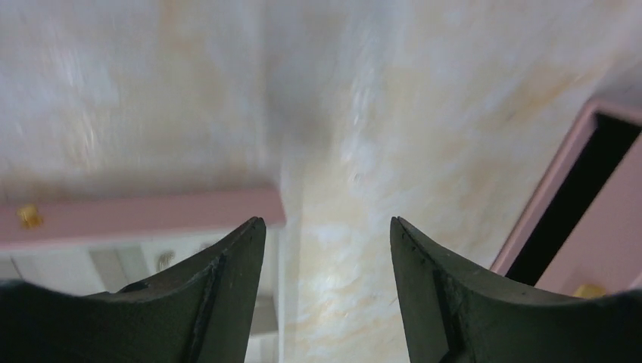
Query: L/R offset to the small gold knob at pixel (27, 212) from the tips?
Result: left: 135 millimetres
Query: For this image, determine the depth of the small gold knob at pixel (27, 212).
Result: 146 millimetres
